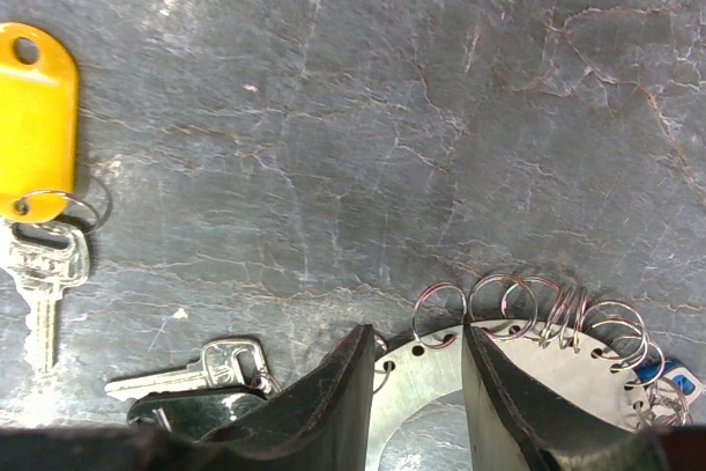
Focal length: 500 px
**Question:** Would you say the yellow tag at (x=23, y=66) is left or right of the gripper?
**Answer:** left

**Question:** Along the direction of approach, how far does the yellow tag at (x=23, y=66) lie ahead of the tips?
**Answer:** 3.6 cm

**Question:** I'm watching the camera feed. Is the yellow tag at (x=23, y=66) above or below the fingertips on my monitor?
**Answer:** above

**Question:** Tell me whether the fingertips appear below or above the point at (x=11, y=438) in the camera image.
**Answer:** above

